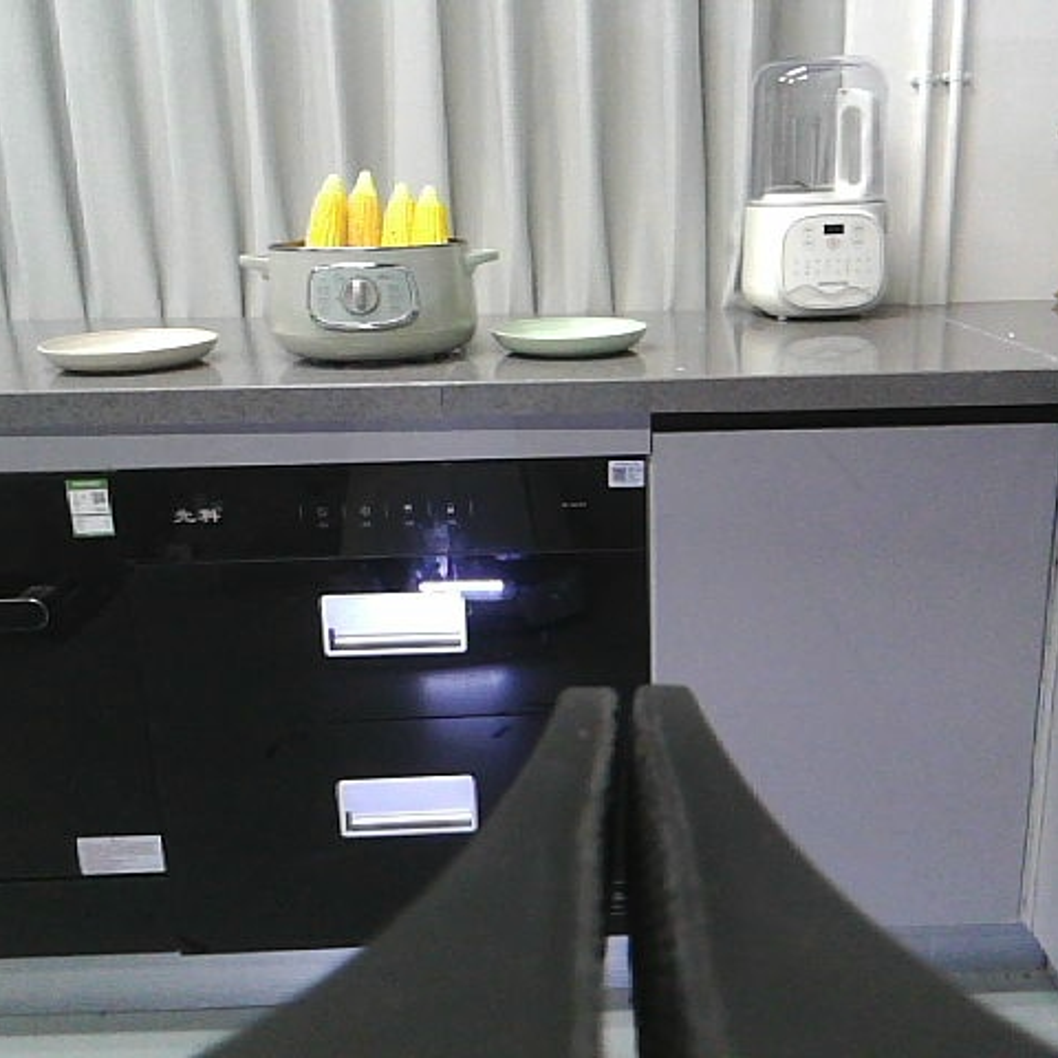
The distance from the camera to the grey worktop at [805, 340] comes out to 1.42m.
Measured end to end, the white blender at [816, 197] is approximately 0.36m.
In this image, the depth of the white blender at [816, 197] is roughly 1.58m.
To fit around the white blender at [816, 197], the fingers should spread 0.21m.
